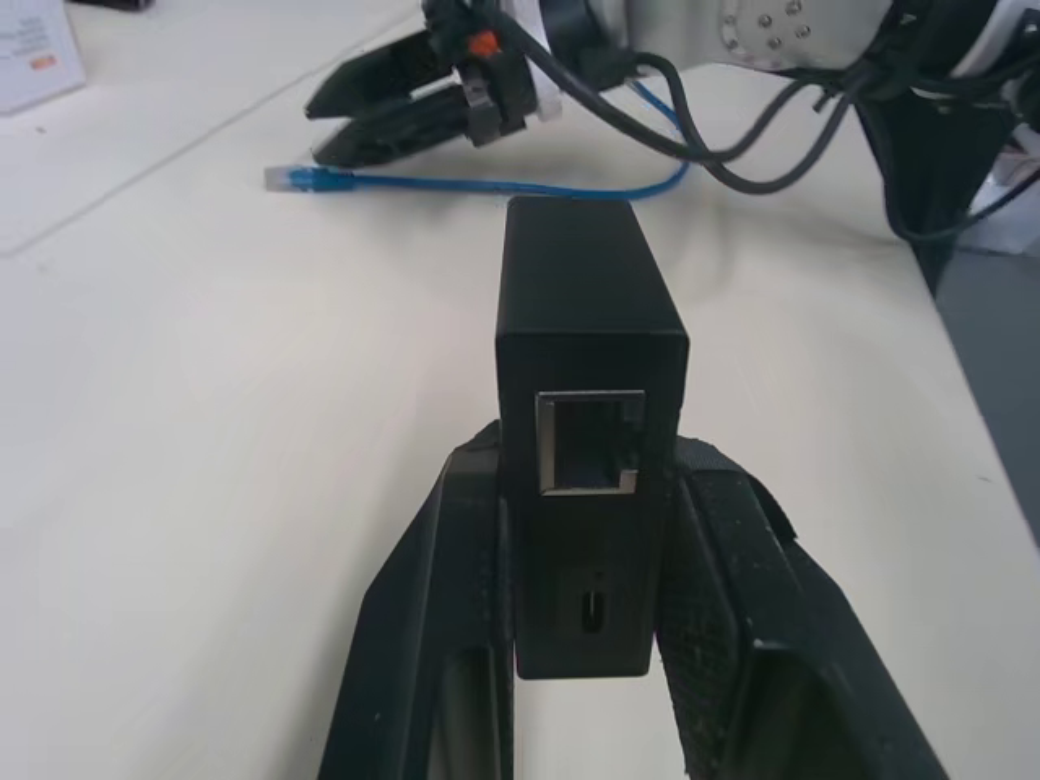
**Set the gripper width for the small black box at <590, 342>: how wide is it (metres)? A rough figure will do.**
approx. 0.02 metres

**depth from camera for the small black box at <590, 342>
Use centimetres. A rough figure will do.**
approx. 7 centimetres

